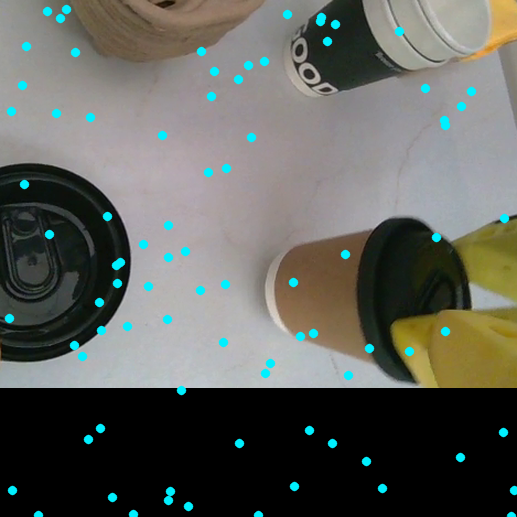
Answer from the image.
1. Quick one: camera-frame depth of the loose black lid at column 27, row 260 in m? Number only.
0.211
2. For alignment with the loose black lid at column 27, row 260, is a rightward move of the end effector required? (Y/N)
N
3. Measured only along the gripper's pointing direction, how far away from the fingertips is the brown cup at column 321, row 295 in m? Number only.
0.127
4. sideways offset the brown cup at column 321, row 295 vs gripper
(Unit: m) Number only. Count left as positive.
-0.065
